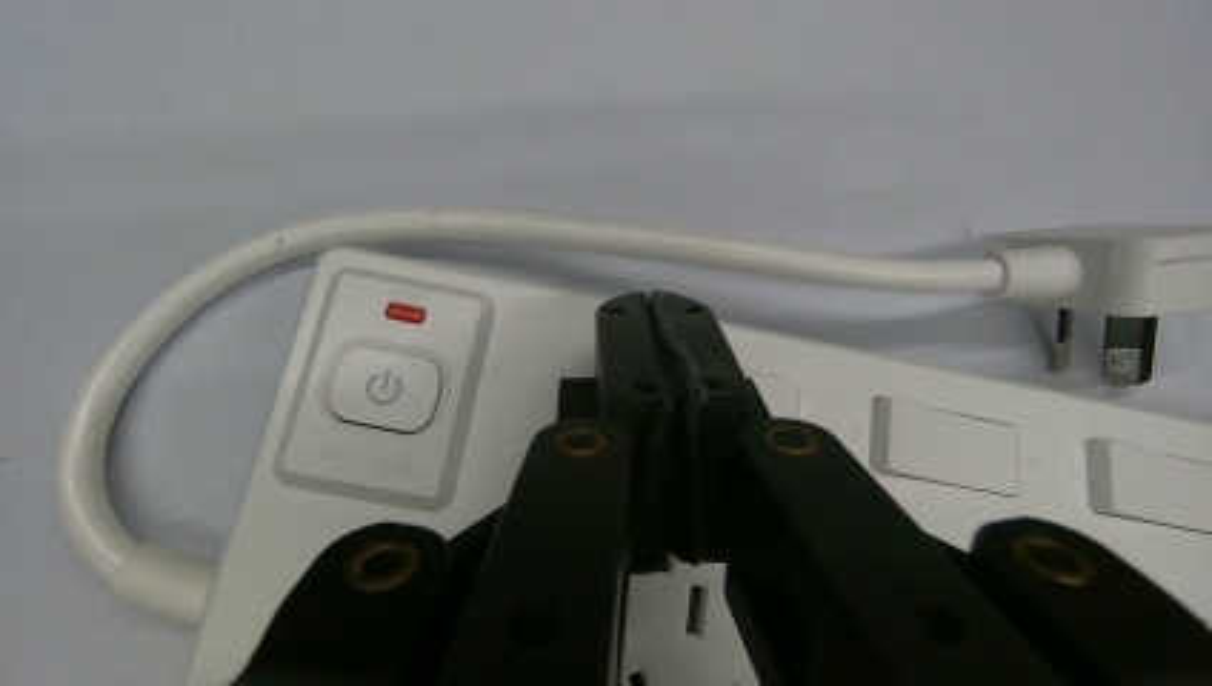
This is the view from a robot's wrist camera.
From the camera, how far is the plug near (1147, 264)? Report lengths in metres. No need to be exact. 0.12 m
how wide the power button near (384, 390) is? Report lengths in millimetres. 13 mm
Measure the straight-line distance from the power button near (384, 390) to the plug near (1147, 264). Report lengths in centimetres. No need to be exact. 15 cm
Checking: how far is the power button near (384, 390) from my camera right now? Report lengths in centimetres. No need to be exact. 10 cm
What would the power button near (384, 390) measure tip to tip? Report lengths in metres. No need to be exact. 0.02 m
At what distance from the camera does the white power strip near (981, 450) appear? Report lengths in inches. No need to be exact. 5 in
